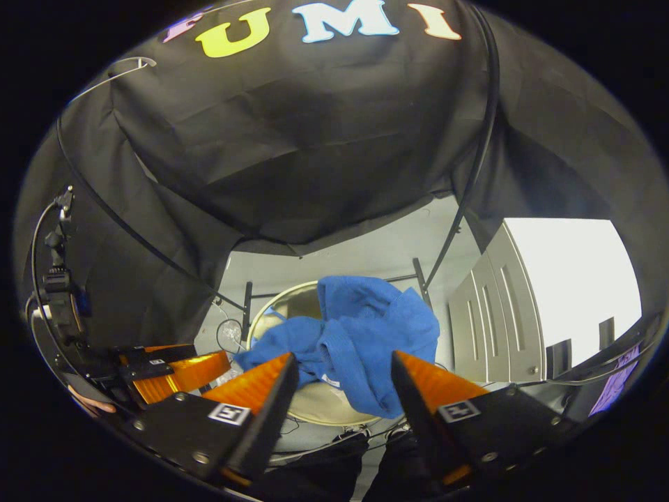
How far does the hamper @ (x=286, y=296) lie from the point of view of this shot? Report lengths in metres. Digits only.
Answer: 0.532
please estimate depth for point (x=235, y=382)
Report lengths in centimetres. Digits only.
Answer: 9.8
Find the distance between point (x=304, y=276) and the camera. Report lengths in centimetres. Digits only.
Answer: 105.3
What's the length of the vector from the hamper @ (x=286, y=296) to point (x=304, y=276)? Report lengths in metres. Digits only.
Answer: 0.522
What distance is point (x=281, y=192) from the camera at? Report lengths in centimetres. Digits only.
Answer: 96.5
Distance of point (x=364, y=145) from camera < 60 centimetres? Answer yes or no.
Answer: no
